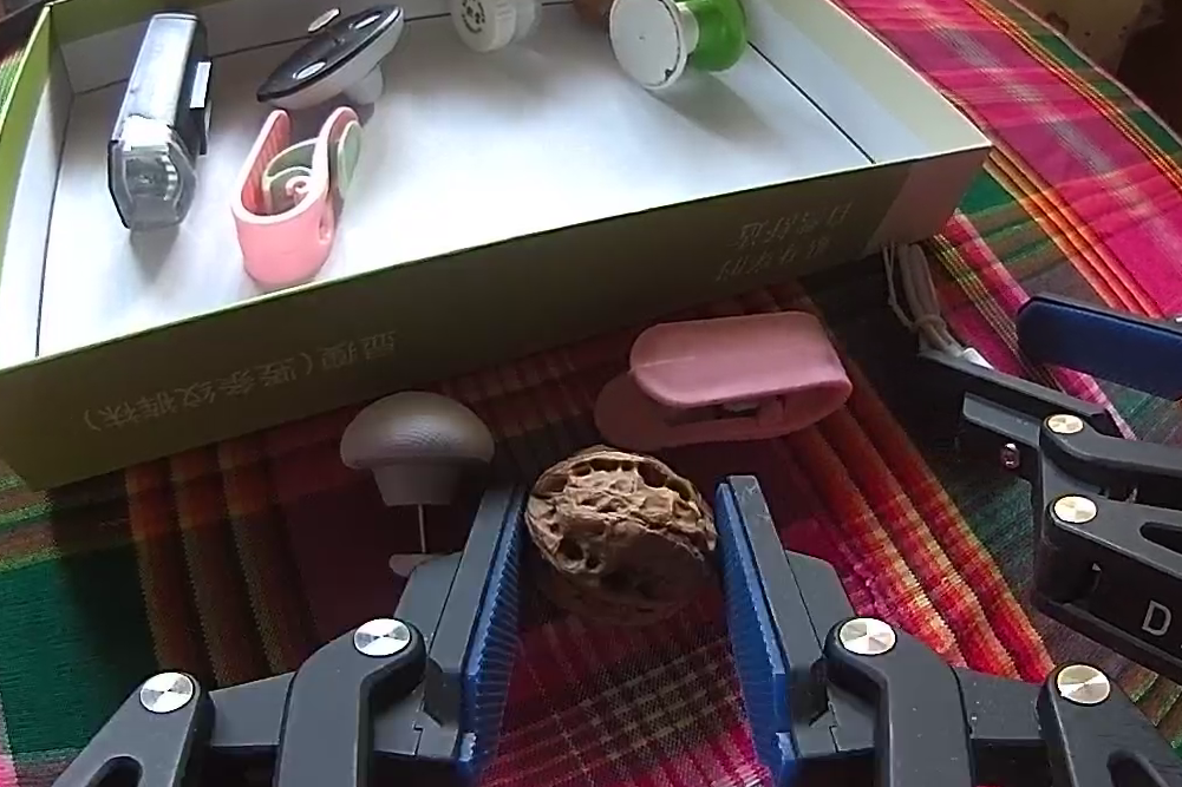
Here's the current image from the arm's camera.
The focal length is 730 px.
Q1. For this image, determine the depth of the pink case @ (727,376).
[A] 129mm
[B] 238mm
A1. [A]

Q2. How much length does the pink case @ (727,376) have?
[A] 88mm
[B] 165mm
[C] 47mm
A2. [C]

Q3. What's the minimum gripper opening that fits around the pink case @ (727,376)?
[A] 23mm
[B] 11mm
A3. [A]

